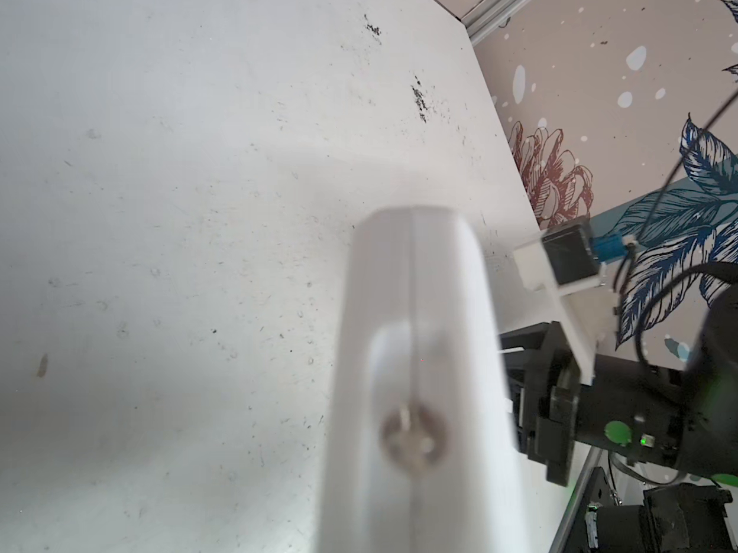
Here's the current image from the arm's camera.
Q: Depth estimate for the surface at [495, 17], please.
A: Roughly 73.9 cm.
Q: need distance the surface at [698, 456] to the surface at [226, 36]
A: Just about 40.0 cm.
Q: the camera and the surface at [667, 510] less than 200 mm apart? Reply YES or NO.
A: NO.
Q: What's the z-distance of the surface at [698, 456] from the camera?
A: 20.5 cm from the camera.
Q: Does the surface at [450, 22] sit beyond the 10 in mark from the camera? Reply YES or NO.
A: YES.
